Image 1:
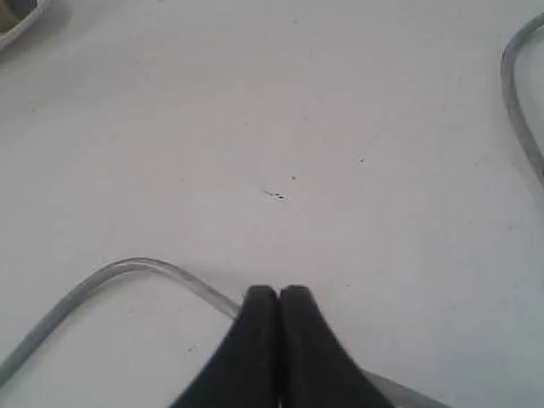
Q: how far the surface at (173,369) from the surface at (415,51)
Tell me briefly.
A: 26 centimeters or so.
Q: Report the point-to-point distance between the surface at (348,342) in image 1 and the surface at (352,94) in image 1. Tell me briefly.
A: Straight line: 18 centimeters.
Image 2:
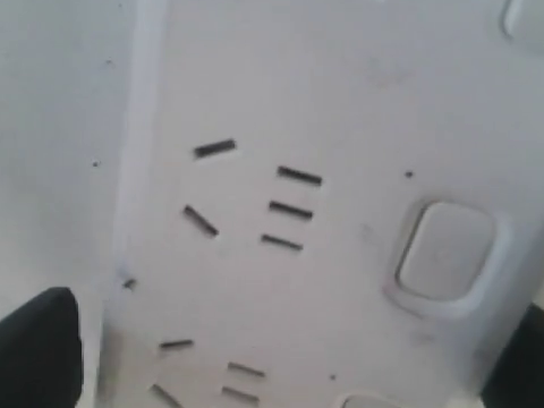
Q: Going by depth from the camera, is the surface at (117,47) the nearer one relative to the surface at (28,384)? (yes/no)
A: no
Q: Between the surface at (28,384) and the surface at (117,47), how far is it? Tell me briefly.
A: Roughly 7 centimeters in a straight line.
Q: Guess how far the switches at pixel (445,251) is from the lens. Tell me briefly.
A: The switches at pixel (445,251) sit about 9 centimeters away.
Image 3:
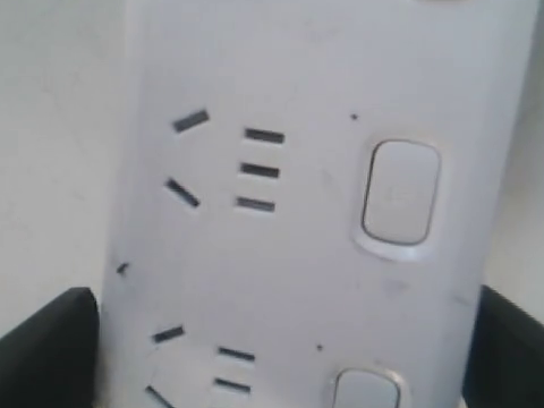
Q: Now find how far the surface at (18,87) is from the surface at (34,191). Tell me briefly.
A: About 3 centimeters.
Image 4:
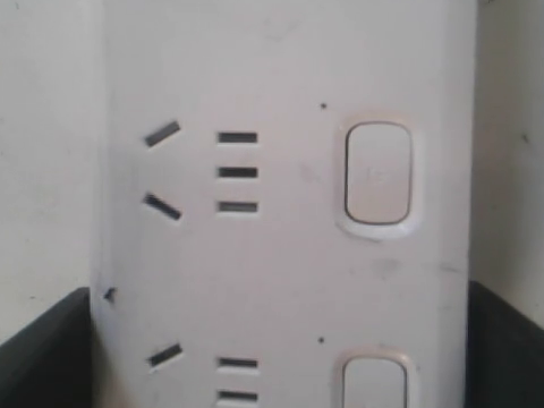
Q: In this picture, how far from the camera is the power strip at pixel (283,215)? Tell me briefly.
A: It's roughly 10 centimeters from the lens.
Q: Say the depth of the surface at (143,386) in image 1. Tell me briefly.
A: Around 26 centimeters.
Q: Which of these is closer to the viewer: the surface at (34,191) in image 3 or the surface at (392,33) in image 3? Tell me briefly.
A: Pretty sure it's the surface at (392,33) in image 3.
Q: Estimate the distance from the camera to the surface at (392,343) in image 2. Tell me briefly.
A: Maybe 10 centimeters.
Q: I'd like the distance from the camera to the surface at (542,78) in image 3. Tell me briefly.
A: I'd estimate 14 centimeters.
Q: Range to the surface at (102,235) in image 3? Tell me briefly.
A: Looks like 18 centimeters.
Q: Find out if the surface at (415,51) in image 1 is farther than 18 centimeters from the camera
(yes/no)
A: yes
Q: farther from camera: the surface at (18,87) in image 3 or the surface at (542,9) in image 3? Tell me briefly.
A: The surface at (18,87) in image 3, I'd say.
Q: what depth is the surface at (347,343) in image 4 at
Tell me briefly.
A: Roughly 10 centimeters.
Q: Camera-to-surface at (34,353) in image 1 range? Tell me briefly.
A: Somewhere near 29 centimeters.
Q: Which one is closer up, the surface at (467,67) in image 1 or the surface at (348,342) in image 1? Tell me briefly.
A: The surface at (348,342) in image 1.
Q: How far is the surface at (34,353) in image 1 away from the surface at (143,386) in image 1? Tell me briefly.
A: My estimate is 7 centimeters.
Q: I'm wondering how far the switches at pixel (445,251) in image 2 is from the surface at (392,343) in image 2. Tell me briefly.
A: Around 2 centimeters, point to point.
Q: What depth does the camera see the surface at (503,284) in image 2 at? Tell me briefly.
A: Depth: 9 centimeters.
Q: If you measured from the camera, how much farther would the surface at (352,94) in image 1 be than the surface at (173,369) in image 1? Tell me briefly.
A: By about 10 centimeters.
